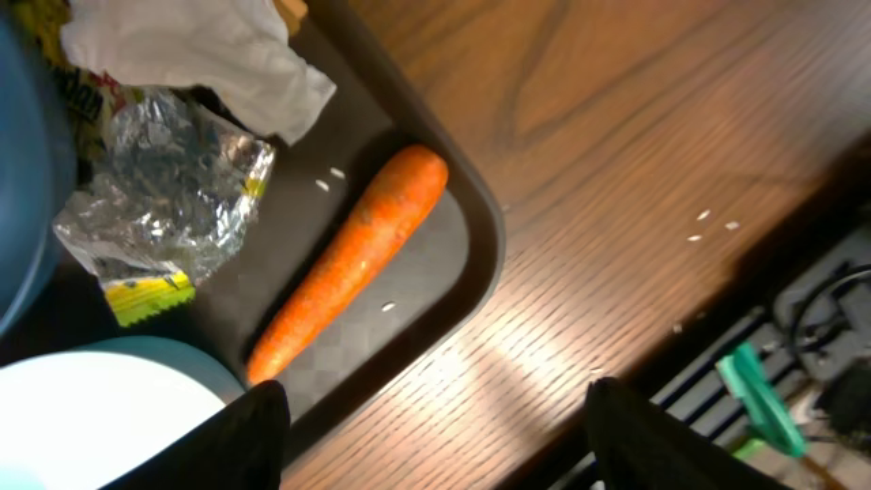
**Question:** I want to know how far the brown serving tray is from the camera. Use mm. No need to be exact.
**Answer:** 226

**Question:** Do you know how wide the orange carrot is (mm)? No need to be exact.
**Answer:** 24

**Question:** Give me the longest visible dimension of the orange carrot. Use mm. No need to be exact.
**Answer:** 136

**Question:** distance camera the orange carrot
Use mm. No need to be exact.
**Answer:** 189

